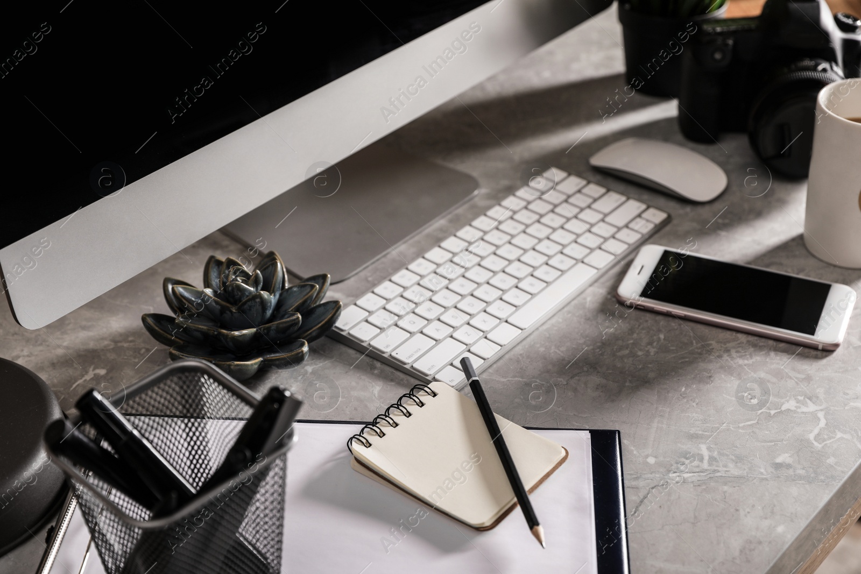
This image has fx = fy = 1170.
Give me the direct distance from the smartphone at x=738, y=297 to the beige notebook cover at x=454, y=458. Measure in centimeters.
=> 22.3
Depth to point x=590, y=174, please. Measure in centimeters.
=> 86.0
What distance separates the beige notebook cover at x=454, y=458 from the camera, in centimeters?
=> 61.3
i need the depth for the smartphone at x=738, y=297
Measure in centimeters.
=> 71.9
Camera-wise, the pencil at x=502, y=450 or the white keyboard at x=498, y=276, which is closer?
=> pencil
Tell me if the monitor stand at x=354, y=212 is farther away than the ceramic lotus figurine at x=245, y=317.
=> yes
